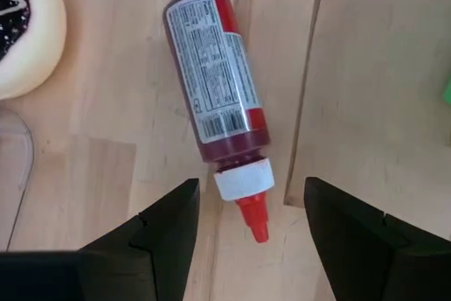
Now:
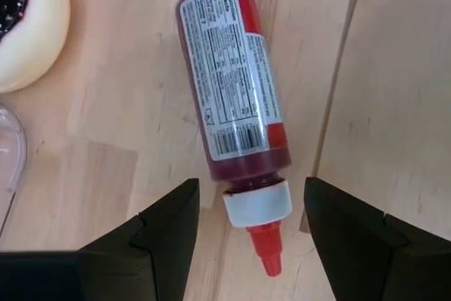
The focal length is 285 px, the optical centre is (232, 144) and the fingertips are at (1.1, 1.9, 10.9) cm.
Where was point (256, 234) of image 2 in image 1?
[244, 205]
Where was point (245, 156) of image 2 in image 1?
[230, 137]
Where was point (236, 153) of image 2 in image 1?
[222, 135]
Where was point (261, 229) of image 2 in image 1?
[249, 201]
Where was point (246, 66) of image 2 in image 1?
[226, 61]
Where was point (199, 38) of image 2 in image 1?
[184, 38]
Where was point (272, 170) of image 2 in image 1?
[254, 148]
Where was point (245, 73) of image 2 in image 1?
[225, 67]
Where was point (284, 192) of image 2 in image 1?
[266, 167]
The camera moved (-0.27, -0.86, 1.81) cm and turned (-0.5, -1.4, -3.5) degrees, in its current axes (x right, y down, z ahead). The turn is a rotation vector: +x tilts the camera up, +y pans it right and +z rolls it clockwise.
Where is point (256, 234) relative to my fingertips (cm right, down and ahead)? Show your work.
Same point in image 1: (244, 205)
Lens distortion: small
Corrected for the turn = (244, 205) rotated by (0.5, 1.4, 3.5) degrees = (247, 203)
Shift in y = 203 - 234 = -31 px
Pixels from centre = 203 - 144 = 59 px
Depth = (focal length · move down - pixels from centre · move ahead) / shift = (285 · (-0.86) - 59 · 1.81) / (-31) = (-245.1 - 106.79) / (-31) = -351.89 / (-31) = 11.4 cm
Right of the camera = (x - centre x) · depth / focal length = (256 - 232) · 11.4 / 285 = 1.0 cm
Down from the camera = (y - centre y) · depth / focal length = (234 - 144) · 11.4 / 285 = 3.6 cm
Offset = (right, down, depth) - fingertips = (1.0, 3.6, 11.4) - (1.1, 1.9, 10.9) = (-0.1, 1.7, 0.5) cm
Between the fingers? maybe
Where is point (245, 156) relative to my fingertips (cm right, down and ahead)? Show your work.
Same point in image 1: (230, 137)
Lens distortion: small
Corrected for the turn = (230, 137) rotated by (0.5, 1.4, 3.5) degrees = (237, 135)
Shift in y = 135 - 156 = -21 px
Pixels from centre = 135 - 144 = -9 px
Depth = (focal length · move down - pixels from centre · move ahead) / shift = (285 · (-0.86) - (-9) · 1.81) / (-21) = (-245.1 - (-16.29)) / (-21) = -228.81 / (-21) = 10.9 cm
Right of the camera = (x - centre x) · depth / focal length = (245 - 232) · 10.9 / 285 = 0.5 cm
Down from the camera = (y - centre y) · depth / focal length = (156 - 144) · 10.9 / 285 = 0.5 cm
Offset = (right, down, depth) - fingertips = (0.5, 0.5, 10.9) - (1.1, 1.9, 10.9) = (-0.6, -1.4, 0.0) cm
Between the fingers? maybe
